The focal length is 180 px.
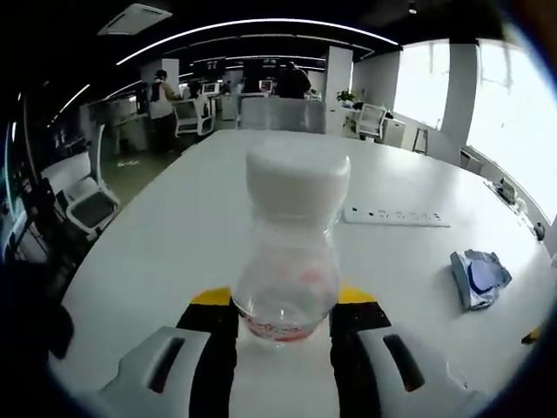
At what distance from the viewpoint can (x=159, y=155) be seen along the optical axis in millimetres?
2624

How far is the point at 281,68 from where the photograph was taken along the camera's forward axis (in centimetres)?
238.7

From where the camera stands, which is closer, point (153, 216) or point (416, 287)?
point (416, 287)

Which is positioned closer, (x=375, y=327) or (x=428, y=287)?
(x=375, y=327)

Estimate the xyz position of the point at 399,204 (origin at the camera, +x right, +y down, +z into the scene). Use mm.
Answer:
(259, -5, 356)

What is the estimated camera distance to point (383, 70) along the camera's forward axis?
131.89 inches

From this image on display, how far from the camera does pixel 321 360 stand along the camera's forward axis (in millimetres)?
128

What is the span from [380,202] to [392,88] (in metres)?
4.635

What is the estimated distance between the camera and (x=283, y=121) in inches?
33.19

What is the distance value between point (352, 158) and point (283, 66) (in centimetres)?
282.8

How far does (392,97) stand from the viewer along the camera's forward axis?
128.56 inches

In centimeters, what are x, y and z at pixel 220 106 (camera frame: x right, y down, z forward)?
(-151.3, -238.5, 374.9)

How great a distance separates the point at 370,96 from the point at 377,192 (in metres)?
5.458

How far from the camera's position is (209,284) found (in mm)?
193

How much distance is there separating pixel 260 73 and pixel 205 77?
1017 millimetres

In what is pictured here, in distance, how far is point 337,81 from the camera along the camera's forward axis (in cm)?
440.7

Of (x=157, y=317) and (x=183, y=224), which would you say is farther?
(x=183, y=224)
